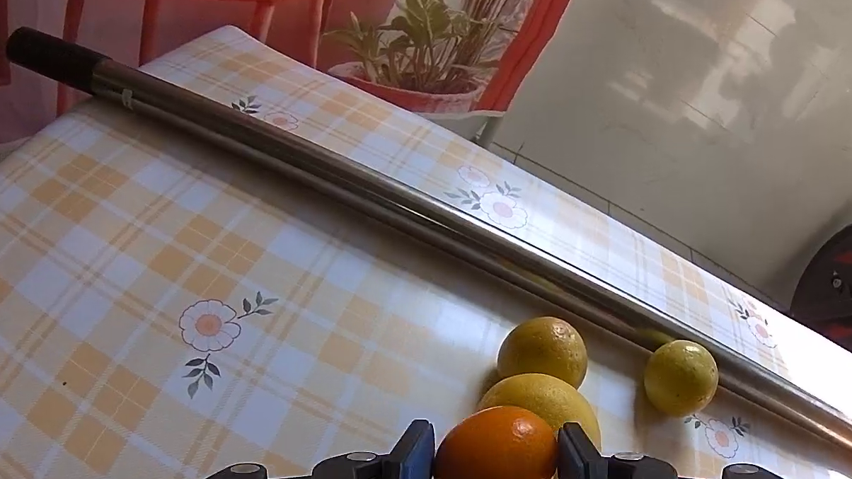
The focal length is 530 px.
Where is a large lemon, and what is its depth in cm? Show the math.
Position in the image: (539, 393)
Endpoints: (494, 385), (595, 418)
Apparent span = √((595 − 494)² + (418 − 385)²) = 106 px
Actual span ≈ 4.8 cm
Distance from the camera = focal length × actual span ÷ apparent span = 530 × 4.8 ÷ 106 = 24.0 cm
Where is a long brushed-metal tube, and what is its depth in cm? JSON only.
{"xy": [335, 175], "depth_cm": 30.8}
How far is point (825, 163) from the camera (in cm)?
125.0
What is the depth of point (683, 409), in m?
0.31
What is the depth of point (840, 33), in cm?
100.2
